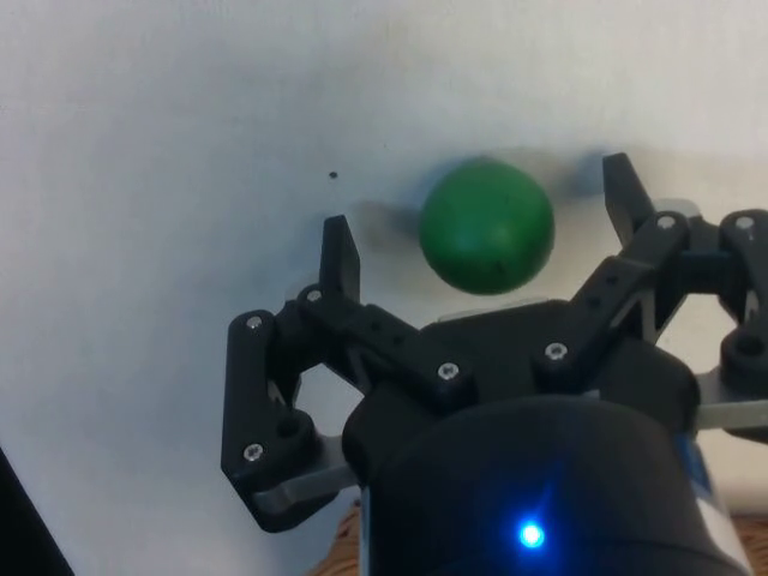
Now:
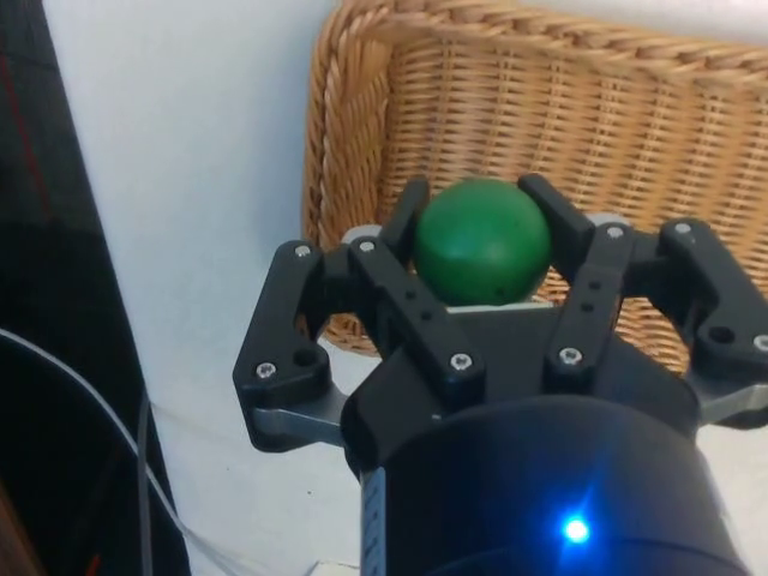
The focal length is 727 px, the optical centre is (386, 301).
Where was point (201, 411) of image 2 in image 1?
out of view
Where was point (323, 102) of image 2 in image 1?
out of view
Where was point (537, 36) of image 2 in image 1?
out of view
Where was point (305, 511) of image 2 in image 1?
out of view
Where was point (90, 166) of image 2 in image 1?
out of view
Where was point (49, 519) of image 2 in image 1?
out of view
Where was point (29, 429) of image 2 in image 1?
out of view
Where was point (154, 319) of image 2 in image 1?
out of view
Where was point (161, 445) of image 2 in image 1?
out of view
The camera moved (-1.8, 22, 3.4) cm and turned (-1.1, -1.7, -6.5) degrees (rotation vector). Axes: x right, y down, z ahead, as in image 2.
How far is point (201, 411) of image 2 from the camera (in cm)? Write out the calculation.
Same point in image 1: out of view, so can't triangulate
Depth by eye ≈ 55.2 cm
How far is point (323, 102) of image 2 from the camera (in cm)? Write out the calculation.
Same point in image 1: out of view, so can't triangulate
Depth by eye ≈ 30.6 cm
